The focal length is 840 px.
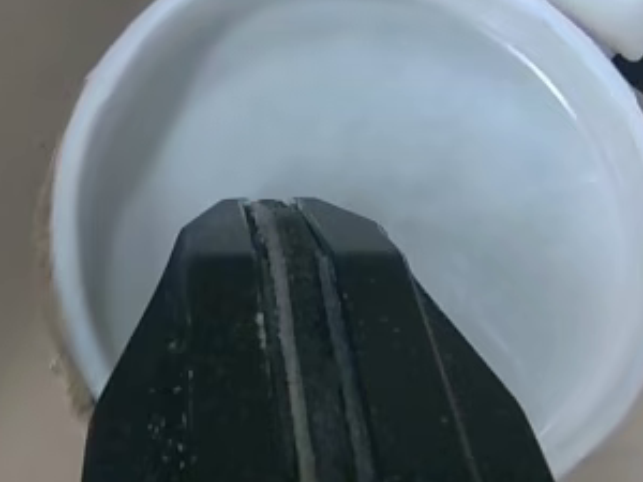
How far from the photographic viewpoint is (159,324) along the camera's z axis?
70 mm

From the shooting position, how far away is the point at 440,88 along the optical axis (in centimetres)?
10.8

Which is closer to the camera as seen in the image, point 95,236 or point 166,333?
point 166,333

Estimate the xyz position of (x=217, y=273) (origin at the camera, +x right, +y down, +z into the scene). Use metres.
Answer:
(-0.009, 0.003, 0.071)

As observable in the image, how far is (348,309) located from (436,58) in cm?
4.9

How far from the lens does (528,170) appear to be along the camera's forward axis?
0.111 m

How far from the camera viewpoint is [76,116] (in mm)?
92

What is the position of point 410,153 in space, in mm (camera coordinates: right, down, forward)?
(11, -11, 109)

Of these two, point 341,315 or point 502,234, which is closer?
point 341,315

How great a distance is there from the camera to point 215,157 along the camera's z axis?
10.4 cm

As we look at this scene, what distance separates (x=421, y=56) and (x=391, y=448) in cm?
6.0

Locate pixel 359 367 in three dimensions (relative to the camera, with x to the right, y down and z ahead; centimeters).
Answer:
(0.3, 0.9, 6.6)

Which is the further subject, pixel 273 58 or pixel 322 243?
pixel 273 58

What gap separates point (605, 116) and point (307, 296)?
5.4 cm

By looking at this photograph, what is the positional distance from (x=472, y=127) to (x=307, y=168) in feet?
0.071

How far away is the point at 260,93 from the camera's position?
105 mm

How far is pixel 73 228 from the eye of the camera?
0.091m

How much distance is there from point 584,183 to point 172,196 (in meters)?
0.052

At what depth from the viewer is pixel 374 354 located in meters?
0.067

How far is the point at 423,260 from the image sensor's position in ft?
0.362
